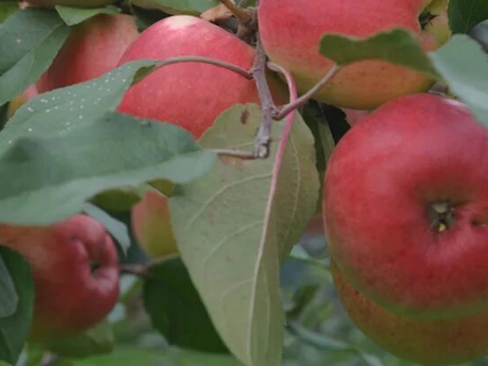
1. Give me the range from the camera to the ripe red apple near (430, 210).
approx. 44.2 cm
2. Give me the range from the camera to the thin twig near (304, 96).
approx. 45.0 cm
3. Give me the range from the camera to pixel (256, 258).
approx. 42.9 cm
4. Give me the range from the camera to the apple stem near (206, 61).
approx. 48.3 cm
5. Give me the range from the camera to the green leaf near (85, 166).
approx. 41.0 cm
